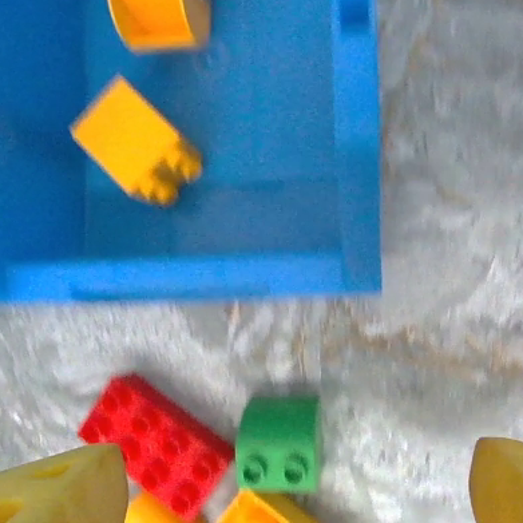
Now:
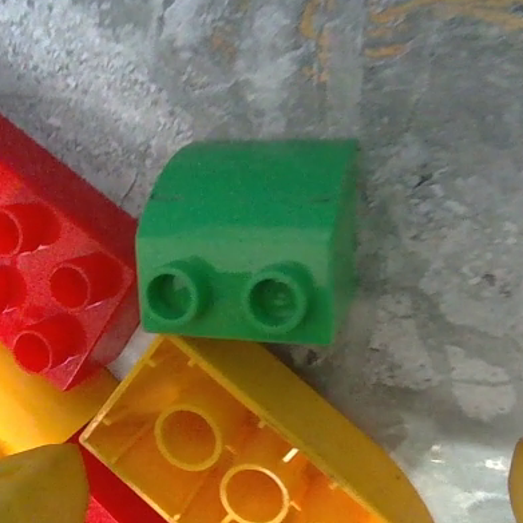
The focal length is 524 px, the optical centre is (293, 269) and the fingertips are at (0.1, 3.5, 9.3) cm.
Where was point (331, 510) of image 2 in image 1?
out of view
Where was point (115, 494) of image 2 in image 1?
out of view
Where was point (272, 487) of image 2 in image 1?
out of view
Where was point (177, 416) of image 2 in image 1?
out of view
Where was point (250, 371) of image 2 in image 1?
[282, 506]
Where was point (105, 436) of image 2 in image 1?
out of view
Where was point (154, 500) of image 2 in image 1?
out of view
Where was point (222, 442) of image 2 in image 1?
out of view
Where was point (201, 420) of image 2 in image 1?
out of view
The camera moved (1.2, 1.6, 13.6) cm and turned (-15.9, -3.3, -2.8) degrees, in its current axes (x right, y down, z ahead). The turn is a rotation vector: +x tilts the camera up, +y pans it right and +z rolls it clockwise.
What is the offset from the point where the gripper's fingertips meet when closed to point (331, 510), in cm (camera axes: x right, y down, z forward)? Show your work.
Same point in image 1: out of view, so can't triangulate
Depth ~ 9.3 cm
Right of the camera = (x - centre x) * depth / focal length = (331 - 293) * 9.3 / 524 = 0.7 cm
Down from the camera = (y - centre y) * depth / focal length = (510 - 269) * 9.3 / 524 = 4.3 cm
Offset = (right, down, depth) - fingertips = (0.7, 4.3, 9.3) - (0.1, 3.5, 9.3) = (0.6, 0.8, 0.0) cm
Between the fingers? yes
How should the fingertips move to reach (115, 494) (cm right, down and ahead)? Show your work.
Same point in image 1: out of view, so can't triangulate
Depth ~ 11.0 cm
Right of the camera = (x - centre x) * depth / focal length = (115 - 293) * 11.0 / 524 = -3.7 cm
Down from the camera = (y - centre y) * depth / focal length = (494 - 269) * 11.0 / 524 = 4.7 cm
Offset = (right, down, depth) - fingertips = (-3.7, 4.7, 11.0) - (0.1, 3.5, 9.3) = (-3.8, 1.2, 1.7) cm
Between the fingers? maybe
